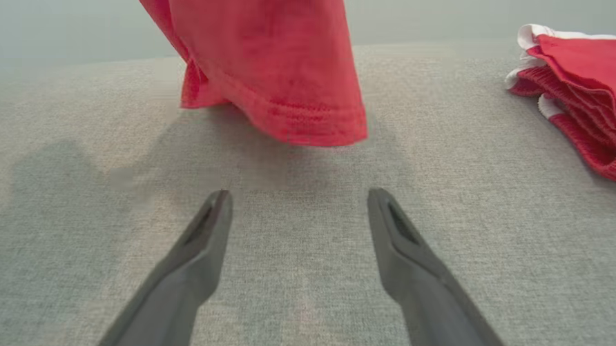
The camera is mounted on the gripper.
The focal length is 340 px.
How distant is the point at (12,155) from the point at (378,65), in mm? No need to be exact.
335 mm

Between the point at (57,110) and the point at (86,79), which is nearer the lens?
the point at (57,110)

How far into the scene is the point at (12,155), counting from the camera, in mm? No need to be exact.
253 mm

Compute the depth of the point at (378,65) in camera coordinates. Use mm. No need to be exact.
347 mm

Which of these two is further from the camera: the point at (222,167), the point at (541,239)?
the point at (222,167)

